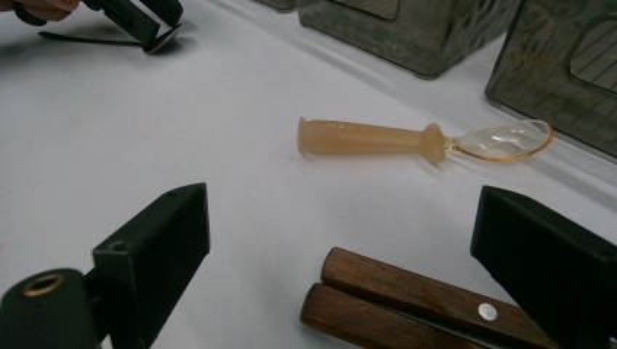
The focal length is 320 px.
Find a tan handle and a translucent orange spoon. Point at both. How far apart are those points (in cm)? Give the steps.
Tan handle: at (326, 137), depth ≈ 17.3 cm
Translucent orange spoon: at (508, 141), depth ≈ 17.2 cm
Difference across the image ≈ 9.9 cm
Depth difference = 17.3 - 17.2 = 0.1 cm
Total distance = √(difference across the image² + depth difference²) = √(9.9² + 0.1²) = 9.9 cm
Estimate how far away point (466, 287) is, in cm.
12.6
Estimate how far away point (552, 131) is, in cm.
16.0
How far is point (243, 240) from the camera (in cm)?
15.1
